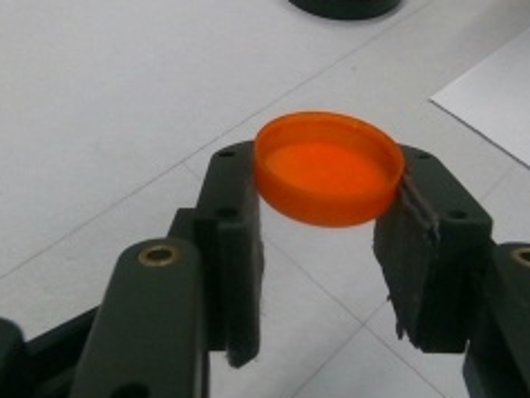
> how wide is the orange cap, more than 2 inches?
no
